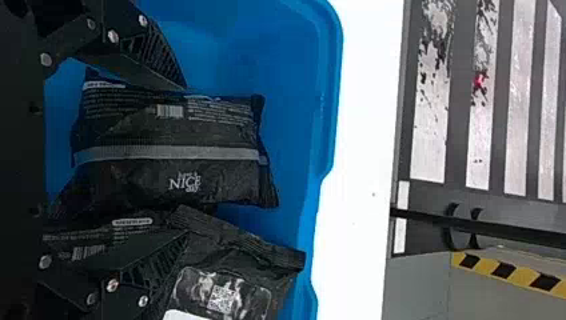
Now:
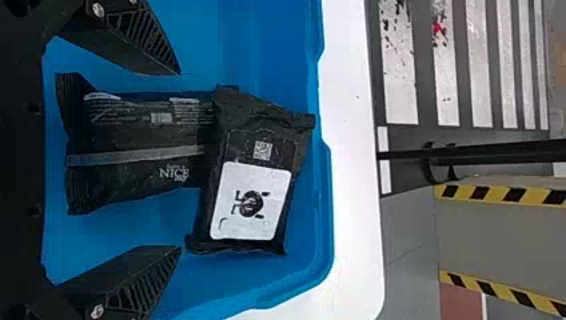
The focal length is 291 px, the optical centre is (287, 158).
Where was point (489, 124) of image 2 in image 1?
[521, 192]
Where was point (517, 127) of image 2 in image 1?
[553, 199]
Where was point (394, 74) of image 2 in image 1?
[425, 128]
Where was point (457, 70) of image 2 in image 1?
[493, 131]
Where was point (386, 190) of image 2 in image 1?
[399, 249]
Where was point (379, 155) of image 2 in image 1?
[396, 212]
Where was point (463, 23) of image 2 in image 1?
[506, 84]
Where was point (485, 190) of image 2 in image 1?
[510, 269]
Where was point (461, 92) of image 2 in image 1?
[494, 156]
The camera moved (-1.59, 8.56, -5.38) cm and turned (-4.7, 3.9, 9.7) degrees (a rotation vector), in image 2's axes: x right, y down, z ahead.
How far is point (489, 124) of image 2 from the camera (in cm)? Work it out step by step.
Same point in image 1: (521, 192)
Lens distortion: small
Corrected for the turn = (521, 192) rotated by (4.7, -3.9, -9.7) degrees = (490, 131)
Parallax in y = 131 - 124 = 7 px, too small to triangulate
Depth ≈ 295.6 cm
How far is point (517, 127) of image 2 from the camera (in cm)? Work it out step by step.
Same point in image 1: (553, 199)
Lens distortion: small
Corrected for the turn = (553, 199) rotated by (4.7, -3.9, -9.7) degrees = (519, 132)
Parallax in y = 132 - 127 = 5 px, too small to triangulate
Depth ≈ 359.8 cm
